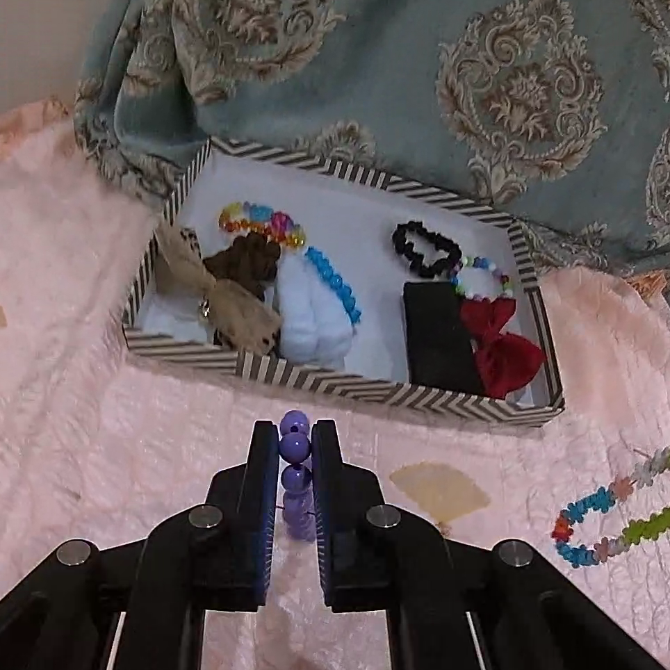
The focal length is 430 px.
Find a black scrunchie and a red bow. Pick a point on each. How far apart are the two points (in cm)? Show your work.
Black scrunchie: at (444, 266), depth ≈ 36.9 cm
Red bow: at (506, 360), depth ≈ 30.8 cm
Offset across the image ≈ 8.7 cm
Depth offset = 36.9 − 30.8 = 6.1 cm
Total distance = √(offset across the image² + depth offset²) = √(8.7² + 6.1²) = 10.6 cm
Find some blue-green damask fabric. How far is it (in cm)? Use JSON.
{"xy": [610, 49], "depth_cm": 30.3}
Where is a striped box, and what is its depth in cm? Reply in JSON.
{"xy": [247, 366], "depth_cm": 26.9}
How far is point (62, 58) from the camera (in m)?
0.402
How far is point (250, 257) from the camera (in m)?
0.317
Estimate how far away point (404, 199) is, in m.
0.410
